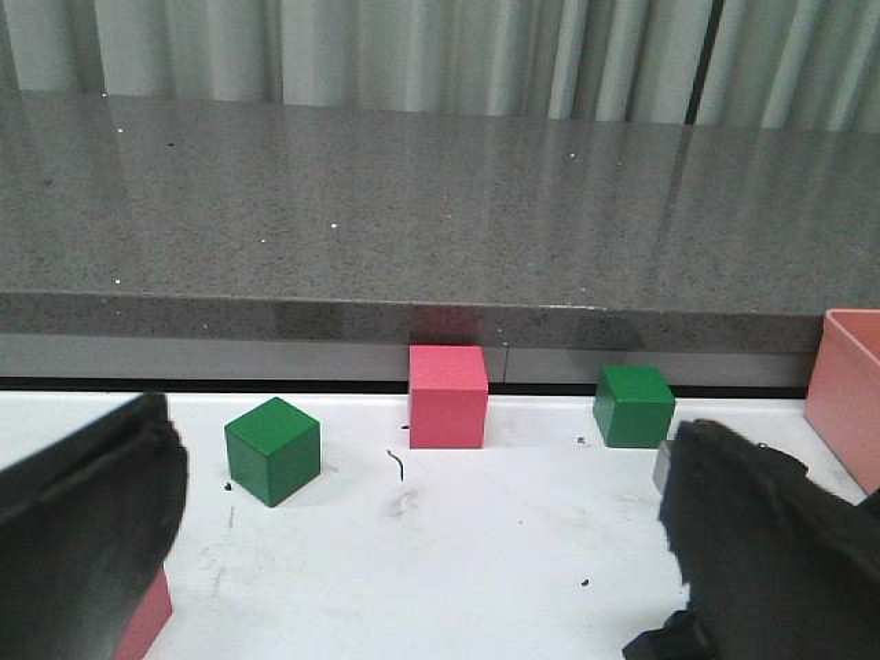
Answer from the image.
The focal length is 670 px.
Operator: Is the right half of the image free of the pink bin at column 842, row 411? Return JSON.
Robot: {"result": "no"}
Operator: For the pink bin at column 842, row 411 to be kept by the crop, which half of the frame should be trimmed off, right or left? Return JSON.
Robot: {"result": "left"}
